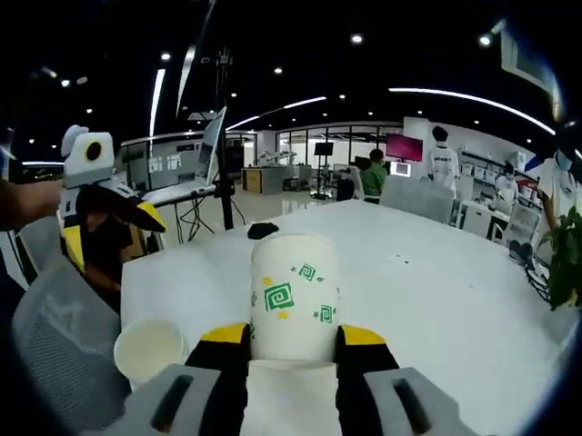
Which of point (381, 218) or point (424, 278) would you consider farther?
point (381, 218)

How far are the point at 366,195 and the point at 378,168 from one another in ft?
1.299

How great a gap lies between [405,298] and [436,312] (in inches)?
2.94

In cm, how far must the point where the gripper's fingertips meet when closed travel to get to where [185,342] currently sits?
21.2

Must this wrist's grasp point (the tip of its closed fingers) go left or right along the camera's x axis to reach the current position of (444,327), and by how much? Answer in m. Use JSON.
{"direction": "right", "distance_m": 0.250}

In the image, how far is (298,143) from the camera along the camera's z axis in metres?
5.435

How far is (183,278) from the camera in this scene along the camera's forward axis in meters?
0.359

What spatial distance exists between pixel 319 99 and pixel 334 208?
12.852ft

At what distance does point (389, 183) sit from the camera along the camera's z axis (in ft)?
3.268

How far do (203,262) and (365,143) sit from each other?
569.5 cm

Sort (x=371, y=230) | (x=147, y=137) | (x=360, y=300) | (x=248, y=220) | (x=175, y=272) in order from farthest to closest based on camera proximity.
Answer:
(x=147, y=137), (x=248, y=220), (x=371, y=230), (x=175, y=272), (x=360, y=300)

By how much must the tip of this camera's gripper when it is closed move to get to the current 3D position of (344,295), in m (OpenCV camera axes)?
(0.084, 0.058, 0.203)

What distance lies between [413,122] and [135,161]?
800.7cm

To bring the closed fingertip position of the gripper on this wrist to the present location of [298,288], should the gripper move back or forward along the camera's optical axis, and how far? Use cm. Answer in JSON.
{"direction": "back", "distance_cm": 2.3}

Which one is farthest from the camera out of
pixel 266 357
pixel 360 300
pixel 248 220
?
pixel 248 220

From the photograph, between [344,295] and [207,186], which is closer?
[344,295]

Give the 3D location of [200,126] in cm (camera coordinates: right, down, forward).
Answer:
(-284.8, -334.1, 478.3)

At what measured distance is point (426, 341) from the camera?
0.674ft

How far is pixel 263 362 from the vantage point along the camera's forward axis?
8.6cm

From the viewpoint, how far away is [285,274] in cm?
11.0

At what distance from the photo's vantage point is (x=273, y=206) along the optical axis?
384.6cm

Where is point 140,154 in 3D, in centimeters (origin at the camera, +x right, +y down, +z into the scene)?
(-481.6, -251.8, 427.2)

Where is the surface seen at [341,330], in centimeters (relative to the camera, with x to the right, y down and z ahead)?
(2.9, 5.6, 9.9)

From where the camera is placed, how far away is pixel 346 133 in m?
5.042

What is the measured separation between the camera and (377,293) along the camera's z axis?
328 millimetres

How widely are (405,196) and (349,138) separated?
495.0cm

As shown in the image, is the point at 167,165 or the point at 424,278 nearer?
the point at 424,278
